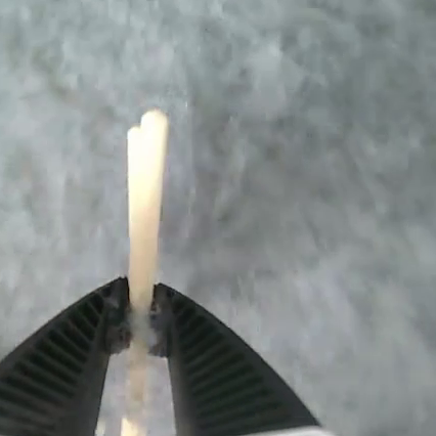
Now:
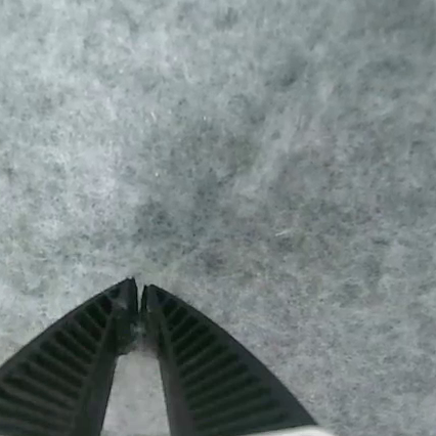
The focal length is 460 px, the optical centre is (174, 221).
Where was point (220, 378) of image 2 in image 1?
on the gripper
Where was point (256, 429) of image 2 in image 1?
on the gripper
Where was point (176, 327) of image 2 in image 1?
on the gripper
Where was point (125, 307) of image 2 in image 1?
on the gripper
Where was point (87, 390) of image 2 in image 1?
on the gripper
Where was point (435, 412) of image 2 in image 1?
out of view
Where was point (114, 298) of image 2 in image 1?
on the gripper
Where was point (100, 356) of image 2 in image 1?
on the gripper
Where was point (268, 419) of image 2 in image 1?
on the gripper
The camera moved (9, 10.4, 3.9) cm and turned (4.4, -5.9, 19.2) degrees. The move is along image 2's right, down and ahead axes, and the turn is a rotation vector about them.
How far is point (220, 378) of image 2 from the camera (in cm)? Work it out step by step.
Same point in image 1: it moves with the camera, so can't triangulate
Estimated depth: about 9.2 cm
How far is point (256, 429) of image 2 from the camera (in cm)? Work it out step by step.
Same point in image 1: it moves with the camera, so can't triangulate
Estimated depth: about 8.1 cm
